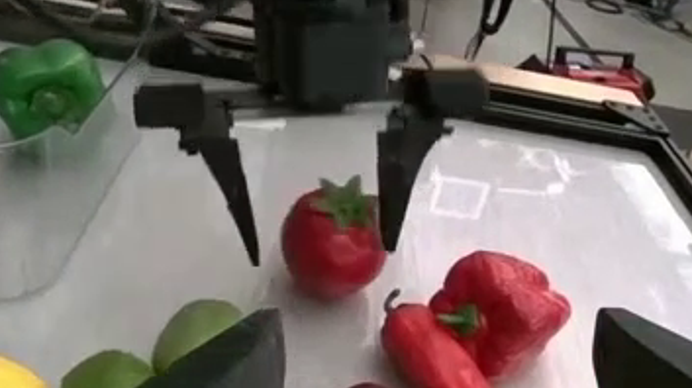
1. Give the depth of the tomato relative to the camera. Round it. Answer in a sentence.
The z-distance from the camera to the tomato is 36cm.
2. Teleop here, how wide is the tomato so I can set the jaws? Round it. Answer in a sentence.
From the image, the width of the tomato is estimated at 6cm.
